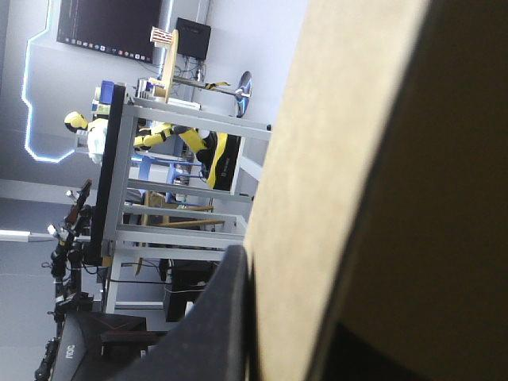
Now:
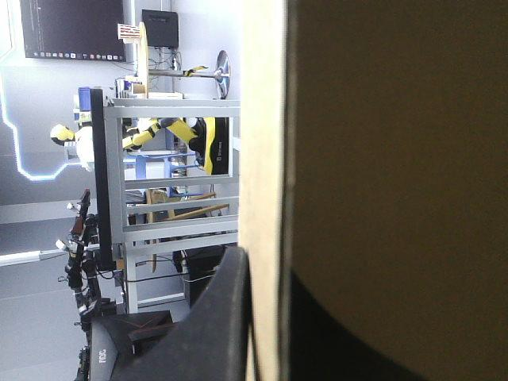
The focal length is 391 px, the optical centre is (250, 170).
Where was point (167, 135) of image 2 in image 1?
[176, 141]
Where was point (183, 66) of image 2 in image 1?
[206, 79]
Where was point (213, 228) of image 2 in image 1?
[204, 242]
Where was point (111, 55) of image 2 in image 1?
[139, 55]
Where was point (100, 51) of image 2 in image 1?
[129, 49]
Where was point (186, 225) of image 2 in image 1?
[179, 235]
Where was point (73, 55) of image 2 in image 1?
[102, 48]
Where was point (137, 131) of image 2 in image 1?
[149, 132]
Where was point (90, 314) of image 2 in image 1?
[66, 306]
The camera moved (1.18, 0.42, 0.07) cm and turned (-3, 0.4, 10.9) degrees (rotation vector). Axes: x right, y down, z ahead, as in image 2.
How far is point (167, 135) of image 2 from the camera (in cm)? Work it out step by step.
In image 1: (176, 141)
Lens distortion: small
With the camera's turn undone = (176, 141) rotated by (3, -0.4, -10.9) degrees = (167, 135)
Parallax in x = 167 - 167 = 0 px, too small to triangulate
Estimated depth: about 495.0 cm
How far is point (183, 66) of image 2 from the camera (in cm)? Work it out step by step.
In image 1: (206, 79)
Lens distortion: small
With the camera's turn undone = (206, 79) rotated by (3, -0.4, -10.9) degrees = (184, 68)
Parallax in y = 68 - 66 = 2 px, too small to triangulate
Estimated depth: about 553.9 cm
